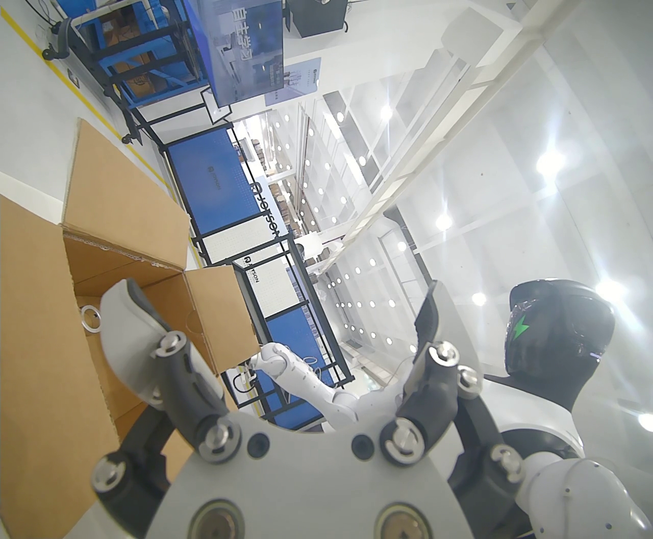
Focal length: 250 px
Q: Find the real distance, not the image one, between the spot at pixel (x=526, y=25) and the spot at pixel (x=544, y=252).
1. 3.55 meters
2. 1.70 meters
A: 1
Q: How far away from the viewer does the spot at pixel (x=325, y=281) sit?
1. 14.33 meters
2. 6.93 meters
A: 2
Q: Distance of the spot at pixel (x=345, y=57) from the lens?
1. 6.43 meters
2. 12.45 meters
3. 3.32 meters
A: 3
